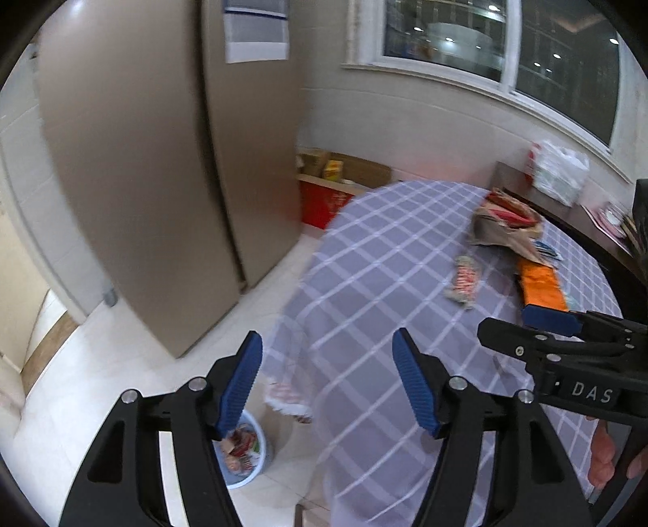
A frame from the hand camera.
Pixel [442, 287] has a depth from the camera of 239 millimeters.
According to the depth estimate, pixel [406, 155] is 1146 millimeters from the camera.
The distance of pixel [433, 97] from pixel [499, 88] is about 353 millimeters.
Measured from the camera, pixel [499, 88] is 713 millimeters away.
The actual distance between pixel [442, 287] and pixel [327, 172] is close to 1121 millimeters.
